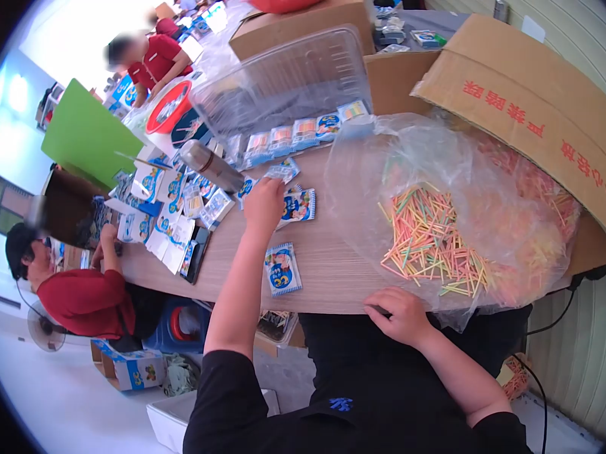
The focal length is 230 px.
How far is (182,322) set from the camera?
1296 mm

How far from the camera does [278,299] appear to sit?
504mm

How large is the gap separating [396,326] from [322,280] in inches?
7.07

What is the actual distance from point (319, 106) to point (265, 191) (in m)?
0.302

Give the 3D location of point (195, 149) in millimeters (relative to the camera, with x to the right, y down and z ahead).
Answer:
(-239, -168, 458)

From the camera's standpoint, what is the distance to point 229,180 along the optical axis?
23.27 inches

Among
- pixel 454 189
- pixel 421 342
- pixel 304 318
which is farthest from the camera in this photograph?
pixel 304 318

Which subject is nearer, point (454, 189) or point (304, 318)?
point (454, 189)

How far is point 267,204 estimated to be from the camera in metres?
0.436

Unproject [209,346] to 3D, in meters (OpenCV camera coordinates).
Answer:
(-0.161, 0.201, 0.336)

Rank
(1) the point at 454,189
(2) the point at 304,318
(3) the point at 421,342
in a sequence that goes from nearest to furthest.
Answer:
1. (1) the point at 454,189
2. (3) the point at 421,342
3. (2) the point at 304,318

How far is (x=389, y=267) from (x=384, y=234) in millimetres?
65

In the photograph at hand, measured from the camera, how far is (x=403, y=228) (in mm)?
425

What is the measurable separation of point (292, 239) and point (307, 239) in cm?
3.9

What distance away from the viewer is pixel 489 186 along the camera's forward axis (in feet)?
0.822

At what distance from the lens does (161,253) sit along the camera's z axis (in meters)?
0.663

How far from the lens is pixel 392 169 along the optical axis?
44.7cm

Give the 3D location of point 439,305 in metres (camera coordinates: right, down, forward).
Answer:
(0.254, 0.149, 0.366)

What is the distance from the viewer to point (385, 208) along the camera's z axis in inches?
16.98

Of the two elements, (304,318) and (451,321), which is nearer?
(451,321)

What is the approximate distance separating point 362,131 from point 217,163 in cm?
34.0

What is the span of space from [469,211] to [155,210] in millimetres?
929

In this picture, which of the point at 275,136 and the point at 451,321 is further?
the point at 275,136
